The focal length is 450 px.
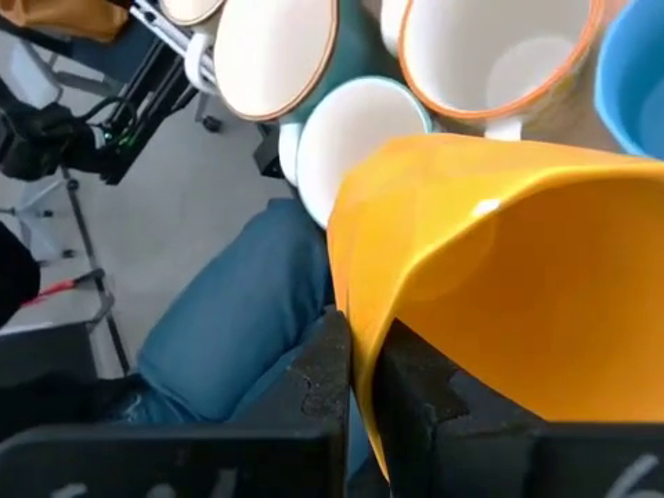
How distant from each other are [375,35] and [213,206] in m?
1.36

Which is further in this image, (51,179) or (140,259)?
(51,179)

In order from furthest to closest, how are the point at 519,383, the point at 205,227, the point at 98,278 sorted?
1. the point at 98,278
2. the point at 205,227
3. the point at 519,383

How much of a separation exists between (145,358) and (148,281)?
1244 millimetres

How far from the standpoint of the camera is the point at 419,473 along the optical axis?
70 mm

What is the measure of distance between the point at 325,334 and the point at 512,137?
0.481 ft

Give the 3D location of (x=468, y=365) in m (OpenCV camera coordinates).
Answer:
(0.044, 0.038, 0.147)

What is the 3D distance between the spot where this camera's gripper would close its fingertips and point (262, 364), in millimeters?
502

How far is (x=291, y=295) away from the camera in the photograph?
572mm

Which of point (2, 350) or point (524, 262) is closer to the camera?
point (524, 262)

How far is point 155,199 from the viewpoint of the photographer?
174.6 cm

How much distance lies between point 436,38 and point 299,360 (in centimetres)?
18.9

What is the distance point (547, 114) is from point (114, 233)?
2022 mm

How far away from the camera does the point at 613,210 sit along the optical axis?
11.5 centimetres

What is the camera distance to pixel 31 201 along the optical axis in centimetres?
211.7

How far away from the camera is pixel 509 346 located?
14.8 cm

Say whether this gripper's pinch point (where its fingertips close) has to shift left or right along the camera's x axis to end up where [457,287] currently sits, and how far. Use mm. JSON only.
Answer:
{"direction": "right", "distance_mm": 38}

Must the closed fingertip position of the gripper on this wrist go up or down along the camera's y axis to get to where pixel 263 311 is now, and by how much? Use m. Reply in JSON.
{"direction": "down", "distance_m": 0.061}

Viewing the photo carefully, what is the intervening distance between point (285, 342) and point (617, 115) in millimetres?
469

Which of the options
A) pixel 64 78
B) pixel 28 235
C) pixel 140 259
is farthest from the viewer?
pixel 28 235

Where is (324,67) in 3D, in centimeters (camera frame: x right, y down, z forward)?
(-0.4, -9.6, 23.6)

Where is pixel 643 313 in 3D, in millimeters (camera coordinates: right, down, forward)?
(83, 17, 119)

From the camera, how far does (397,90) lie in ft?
0.73

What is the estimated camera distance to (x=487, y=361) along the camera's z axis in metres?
0.15

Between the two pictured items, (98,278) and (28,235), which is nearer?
(98,278)

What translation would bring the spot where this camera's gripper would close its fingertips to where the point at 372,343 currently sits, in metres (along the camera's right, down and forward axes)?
(-0.001, -0.001, -0.025)

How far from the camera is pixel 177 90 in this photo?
0.53m
